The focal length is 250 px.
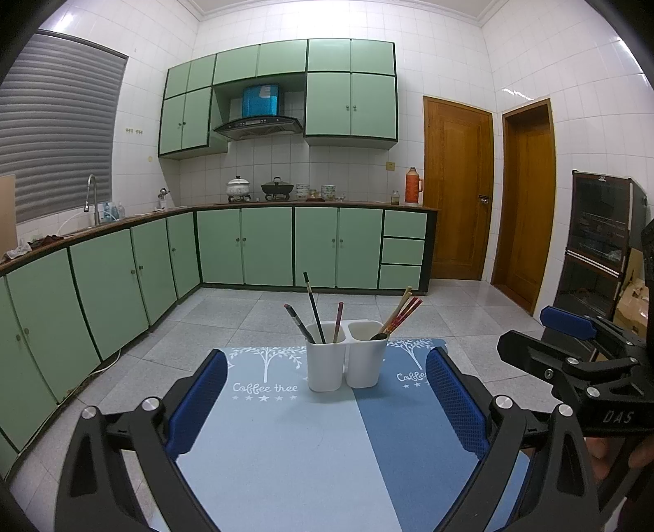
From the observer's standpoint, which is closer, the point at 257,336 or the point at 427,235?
the point at 257,336

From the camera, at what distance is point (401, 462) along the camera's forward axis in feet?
0.934

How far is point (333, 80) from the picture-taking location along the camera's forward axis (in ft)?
5.718

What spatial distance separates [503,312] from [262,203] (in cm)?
230.5

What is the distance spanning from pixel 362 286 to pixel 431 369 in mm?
2084

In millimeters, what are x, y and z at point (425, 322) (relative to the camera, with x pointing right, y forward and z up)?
(717, 1707, -408)

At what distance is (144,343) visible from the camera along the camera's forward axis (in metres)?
1.283

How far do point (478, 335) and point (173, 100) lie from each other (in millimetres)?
3444

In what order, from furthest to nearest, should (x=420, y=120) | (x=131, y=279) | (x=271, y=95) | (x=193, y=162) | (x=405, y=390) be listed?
(x=193, y=162) → (x=420, y=120) → (x=271, y=95) → (x=131, y=279) → (x=405, y=390)

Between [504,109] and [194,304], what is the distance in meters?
3.761

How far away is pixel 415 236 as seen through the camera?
2010mm

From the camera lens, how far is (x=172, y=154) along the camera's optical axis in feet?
6.644

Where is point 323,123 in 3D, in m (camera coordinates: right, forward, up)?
(-0.026, 1.871, 1.197)

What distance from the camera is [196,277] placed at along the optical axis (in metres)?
2.151

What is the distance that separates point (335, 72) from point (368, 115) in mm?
511

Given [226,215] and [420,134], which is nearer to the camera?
[226,215]

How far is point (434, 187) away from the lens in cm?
239.6

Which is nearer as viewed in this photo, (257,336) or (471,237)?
(257,336)

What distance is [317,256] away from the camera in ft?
6.938

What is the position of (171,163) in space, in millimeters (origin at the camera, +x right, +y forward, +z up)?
(-1716, 2237, 1155)

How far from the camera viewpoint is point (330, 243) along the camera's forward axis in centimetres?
207.6

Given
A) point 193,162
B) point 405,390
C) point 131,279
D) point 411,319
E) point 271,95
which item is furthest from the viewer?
point 193,162

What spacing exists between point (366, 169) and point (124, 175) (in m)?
2.310
